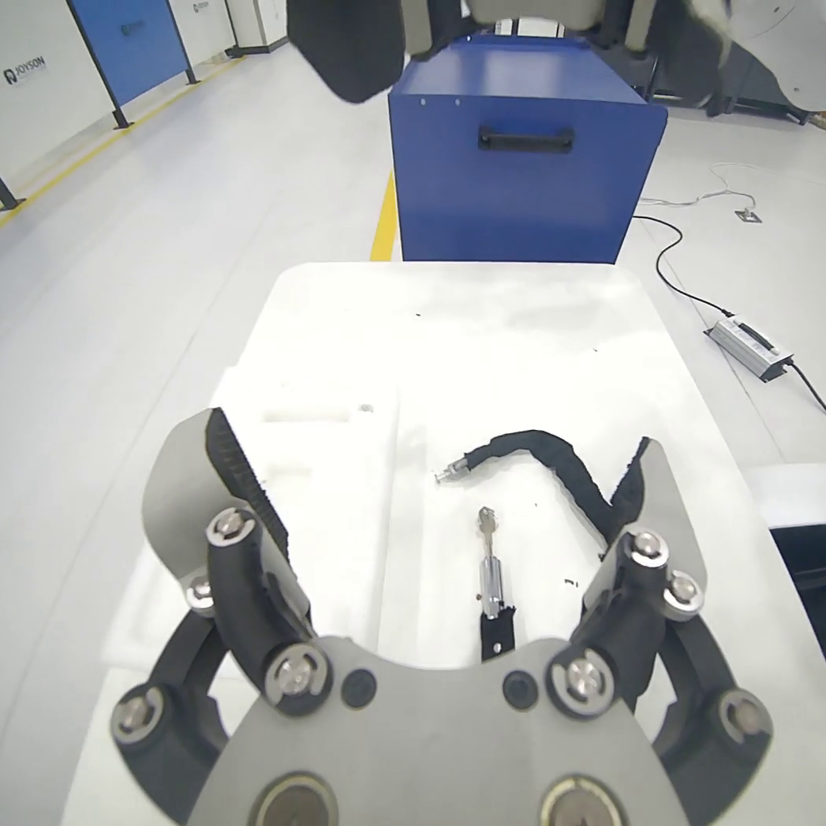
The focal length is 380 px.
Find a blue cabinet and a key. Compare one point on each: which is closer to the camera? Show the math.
Blue cabinet: at (513, 158), depth ≈ 56.9 cm
Key: at (486, 527), depth ≈ 36.1 cm
Compare the depths: 36.1 < 56.9
Closer: key
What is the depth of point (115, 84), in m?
2.81
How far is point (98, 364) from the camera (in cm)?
131.1
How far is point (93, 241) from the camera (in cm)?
183.0
